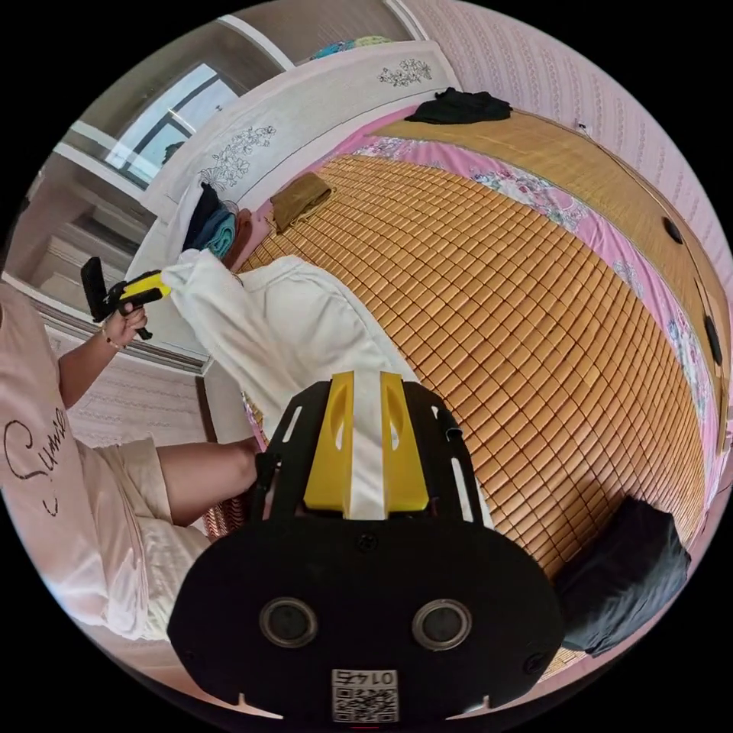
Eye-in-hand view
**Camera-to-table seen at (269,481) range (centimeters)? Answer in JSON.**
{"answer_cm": null}

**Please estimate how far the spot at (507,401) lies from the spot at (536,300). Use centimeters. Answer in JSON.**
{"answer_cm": 19.3}

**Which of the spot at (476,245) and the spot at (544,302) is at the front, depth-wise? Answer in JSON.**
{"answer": "spot at (544,302)"}

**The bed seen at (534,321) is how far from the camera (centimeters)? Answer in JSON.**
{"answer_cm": 29.7}

